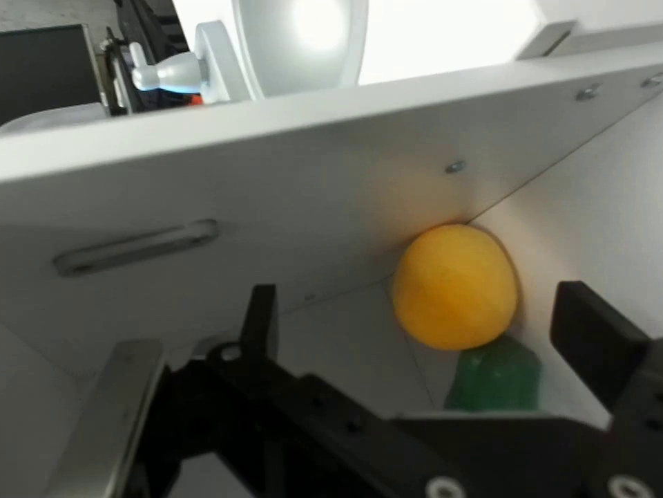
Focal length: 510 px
Q: Is the wall seen at x=313, y=173 or the surface at x=22, y=34 the nearer one?
A: The wall seen at x=313, y=173
Q: Say how much deeper the surface at x=659, y=334 sits than the surface at x=510, y=56. I need it in centimeters.
A: Roughly 6.8 centimetres
Q: How far away does the surface at x=585, y=288 sit from the point where this was shot, in centimeters?
A: Roughly 15.2 centimetres
